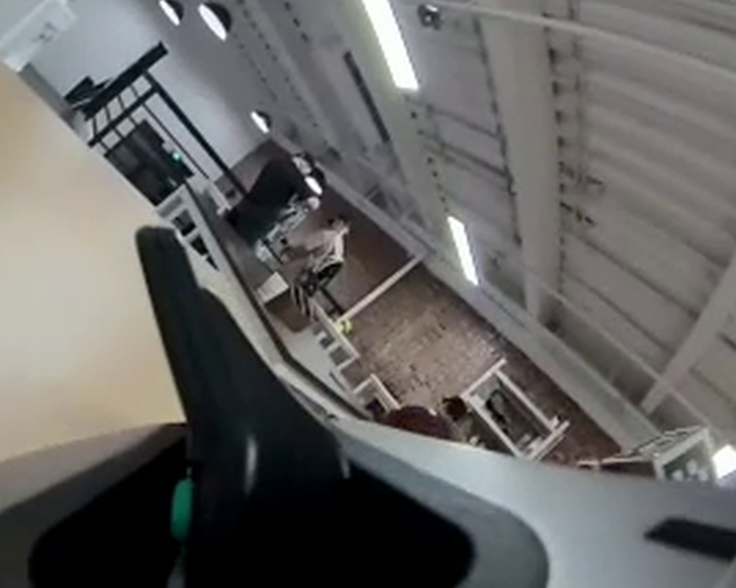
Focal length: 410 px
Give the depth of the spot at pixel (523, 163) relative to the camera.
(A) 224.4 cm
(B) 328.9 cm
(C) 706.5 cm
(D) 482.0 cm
(B)
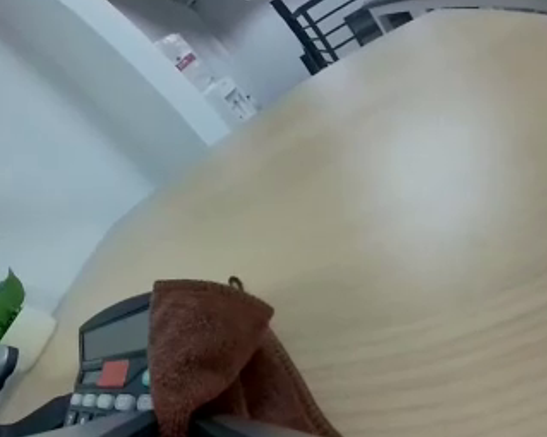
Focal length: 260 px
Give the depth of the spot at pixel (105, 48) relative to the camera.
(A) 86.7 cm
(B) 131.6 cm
(A)
